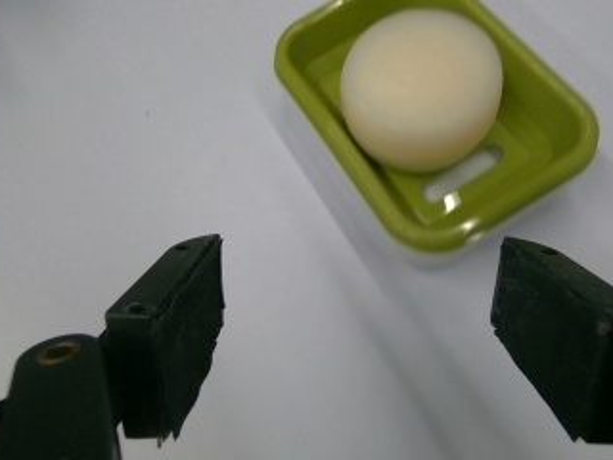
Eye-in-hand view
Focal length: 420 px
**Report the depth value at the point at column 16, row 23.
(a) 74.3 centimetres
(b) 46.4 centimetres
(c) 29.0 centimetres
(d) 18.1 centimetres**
(c)

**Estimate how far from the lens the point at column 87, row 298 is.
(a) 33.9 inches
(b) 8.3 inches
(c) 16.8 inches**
(b)

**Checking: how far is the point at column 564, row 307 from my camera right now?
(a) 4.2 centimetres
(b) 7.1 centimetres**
(b)

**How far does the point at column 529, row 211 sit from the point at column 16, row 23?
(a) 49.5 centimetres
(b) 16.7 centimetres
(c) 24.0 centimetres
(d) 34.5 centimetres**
(d)

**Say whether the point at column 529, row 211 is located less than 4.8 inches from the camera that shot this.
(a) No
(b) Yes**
(a)

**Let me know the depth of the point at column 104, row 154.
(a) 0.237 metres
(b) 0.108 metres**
(a)

